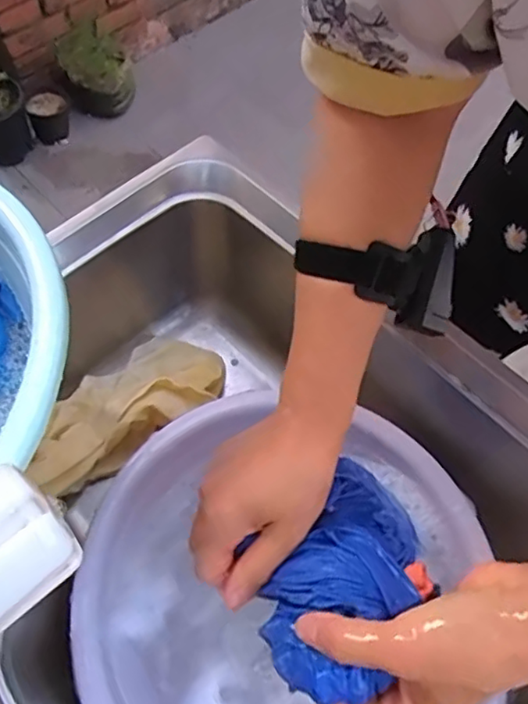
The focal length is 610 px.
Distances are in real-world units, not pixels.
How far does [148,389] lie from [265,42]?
63.79 inches

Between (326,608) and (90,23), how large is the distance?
159.0 cm

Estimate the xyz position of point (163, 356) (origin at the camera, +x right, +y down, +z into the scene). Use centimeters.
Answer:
(-11.1, 0.4, 66.4)

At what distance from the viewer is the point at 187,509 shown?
1.882ft

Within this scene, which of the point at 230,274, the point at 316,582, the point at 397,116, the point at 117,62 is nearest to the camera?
the point at 397,116

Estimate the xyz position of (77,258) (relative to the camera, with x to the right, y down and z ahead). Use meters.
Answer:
(-0.165, -0.083, 0.522)

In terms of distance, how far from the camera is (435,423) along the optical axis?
2.033ft

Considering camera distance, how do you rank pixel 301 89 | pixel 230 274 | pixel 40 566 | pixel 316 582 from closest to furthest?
1. pixel 40 566
2. pixel 316 582
3. pixel 230 274
4. pixel 301 89

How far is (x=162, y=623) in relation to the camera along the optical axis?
52.7 cm

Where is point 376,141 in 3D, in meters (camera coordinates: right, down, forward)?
(0.064, -0.121, 0.341)

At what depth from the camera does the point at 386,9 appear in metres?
0.27

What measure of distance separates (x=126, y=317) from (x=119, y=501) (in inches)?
8.19

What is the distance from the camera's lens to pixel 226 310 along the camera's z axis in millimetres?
689

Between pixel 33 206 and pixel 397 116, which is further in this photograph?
pixel 33 206

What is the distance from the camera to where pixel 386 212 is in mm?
361

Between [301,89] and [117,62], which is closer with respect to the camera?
[117,62]

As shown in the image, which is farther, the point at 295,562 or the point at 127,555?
the point at 127,555

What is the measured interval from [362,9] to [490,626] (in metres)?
0.31

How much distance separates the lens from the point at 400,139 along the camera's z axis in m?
0.34

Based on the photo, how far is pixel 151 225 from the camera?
1.821 feet

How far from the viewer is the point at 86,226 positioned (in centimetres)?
52.4

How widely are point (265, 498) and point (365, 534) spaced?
0.220 ft

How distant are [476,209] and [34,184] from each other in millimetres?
1232
